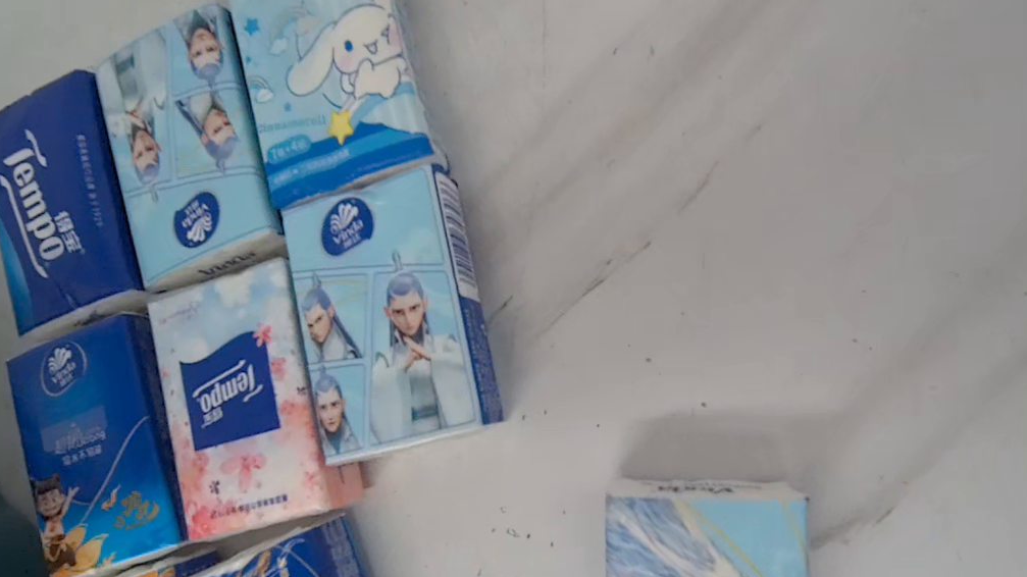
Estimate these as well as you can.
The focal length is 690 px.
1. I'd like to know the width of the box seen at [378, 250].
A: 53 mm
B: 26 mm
A
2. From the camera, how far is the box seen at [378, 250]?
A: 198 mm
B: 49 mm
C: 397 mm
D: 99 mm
A
